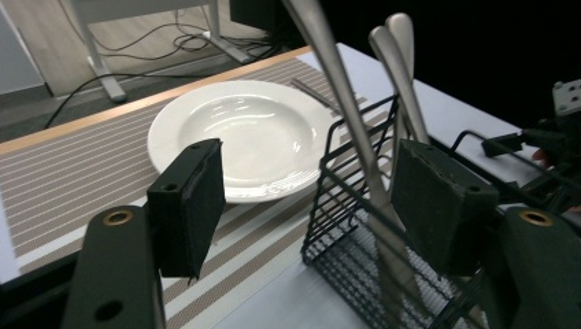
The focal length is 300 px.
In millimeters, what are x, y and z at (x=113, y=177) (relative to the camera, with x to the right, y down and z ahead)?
(-191, 14, 318)

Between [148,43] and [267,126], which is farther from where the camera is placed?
[148,43]

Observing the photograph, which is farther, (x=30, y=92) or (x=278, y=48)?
(x=278, y=48)

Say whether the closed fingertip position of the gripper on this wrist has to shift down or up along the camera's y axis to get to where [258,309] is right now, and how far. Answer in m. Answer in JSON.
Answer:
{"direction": "down", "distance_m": 0.119}

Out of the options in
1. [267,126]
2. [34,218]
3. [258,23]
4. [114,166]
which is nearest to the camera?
[34,218]

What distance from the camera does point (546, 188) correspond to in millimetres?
286

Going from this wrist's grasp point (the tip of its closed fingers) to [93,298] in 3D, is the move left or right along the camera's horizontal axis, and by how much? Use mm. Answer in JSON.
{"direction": "left", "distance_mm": 38}

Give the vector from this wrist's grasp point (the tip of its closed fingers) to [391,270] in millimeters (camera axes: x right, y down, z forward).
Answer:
(61, 74, 85)

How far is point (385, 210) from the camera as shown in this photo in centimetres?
18.3

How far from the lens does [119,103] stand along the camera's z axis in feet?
4.887

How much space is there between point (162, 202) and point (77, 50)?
2.283 m

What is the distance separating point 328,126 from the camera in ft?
1.156

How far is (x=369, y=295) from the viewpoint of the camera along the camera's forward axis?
0.812 ft

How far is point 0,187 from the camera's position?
299mm

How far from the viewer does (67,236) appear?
0.266 metres

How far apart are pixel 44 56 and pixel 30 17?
0.697 metres

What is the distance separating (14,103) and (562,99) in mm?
1904

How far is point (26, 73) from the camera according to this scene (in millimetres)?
1364

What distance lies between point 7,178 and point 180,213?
357 millimetres

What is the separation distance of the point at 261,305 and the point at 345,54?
48.6cm

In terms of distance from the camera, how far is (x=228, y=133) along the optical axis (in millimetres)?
372

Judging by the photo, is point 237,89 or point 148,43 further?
point 148,43

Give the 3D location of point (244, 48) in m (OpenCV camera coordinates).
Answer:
(-0.311, -0.785, 2.010)

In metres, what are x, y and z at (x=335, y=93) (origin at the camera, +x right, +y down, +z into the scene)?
(0.024, -0.038, 0.160)

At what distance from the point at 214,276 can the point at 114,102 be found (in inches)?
60.20

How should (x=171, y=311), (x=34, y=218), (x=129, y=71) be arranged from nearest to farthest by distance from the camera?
(x=171, y=311)
(x=34, y=218)
(x=129, y=71)

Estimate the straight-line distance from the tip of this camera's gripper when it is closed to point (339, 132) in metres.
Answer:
0.244
